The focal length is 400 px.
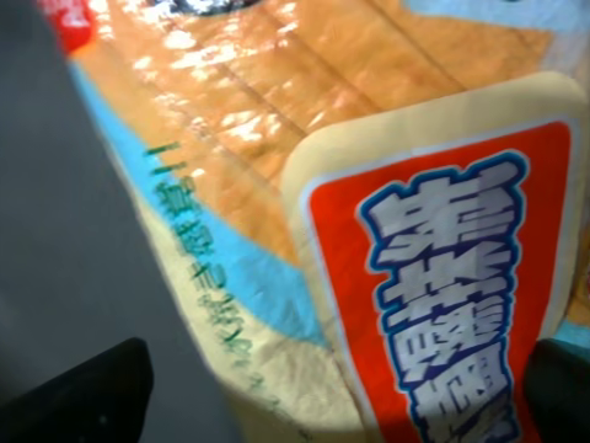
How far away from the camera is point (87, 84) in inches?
2.61

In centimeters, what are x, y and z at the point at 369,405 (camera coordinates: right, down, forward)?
(1.5, 3.6, 7.6)

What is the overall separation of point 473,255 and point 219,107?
4.9cm

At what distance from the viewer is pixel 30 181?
0.122 metres

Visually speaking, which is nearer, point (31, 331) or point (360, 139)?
point (360, 139)

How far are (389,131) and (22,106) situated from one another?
4.23 inches

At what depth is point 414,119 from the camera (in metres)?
0.061

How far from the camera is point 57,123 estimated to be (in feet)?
0.382

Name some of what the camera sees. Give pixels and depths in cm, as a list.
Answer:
- snack packet (455, 246): 6.7 cm

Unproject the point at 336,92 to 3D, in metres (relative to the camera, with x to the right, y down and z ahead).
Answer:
(0.006, -0.019, 0.060)

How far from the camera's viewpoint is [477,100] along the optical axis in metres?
0.061

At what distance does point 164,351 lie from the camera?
12.4 cm

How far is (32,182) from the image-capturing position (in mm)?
122

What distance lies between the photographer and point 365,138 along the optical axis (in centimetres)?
6.1

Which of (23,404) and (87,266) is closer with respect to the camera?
(23,404)

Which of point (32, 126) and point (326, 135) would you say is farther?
point (32, 126)
